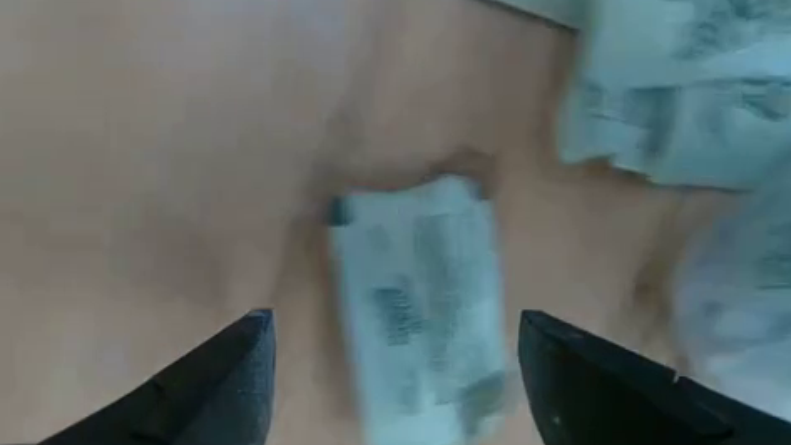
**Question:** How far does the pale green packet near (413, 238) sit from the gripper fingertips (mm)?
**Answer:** 20 mm.

